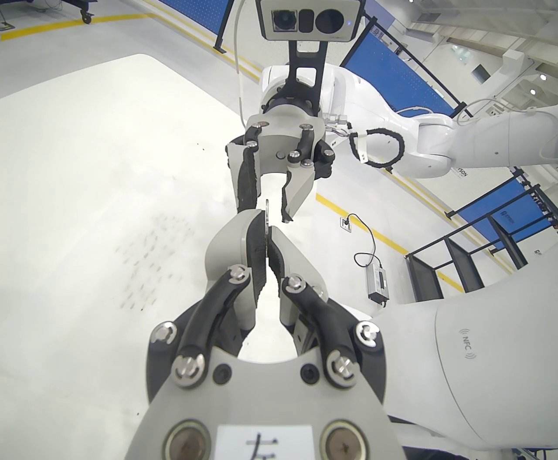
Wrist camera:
Is the spot at x=424, y=243 nearer to the point the photo was taken from than the spot at x=345, y=357? Answer yes or no.
=> no
Looking at this photo, what's the depth of the spot at x=241, y=174 (cm)?
=> Around 16.1 cm.
Taking depth into account, what's the distance between the spot at x=124, y=362 and the spot at x=241, y=174 (cm)?
=> About 23.4 cm apart.
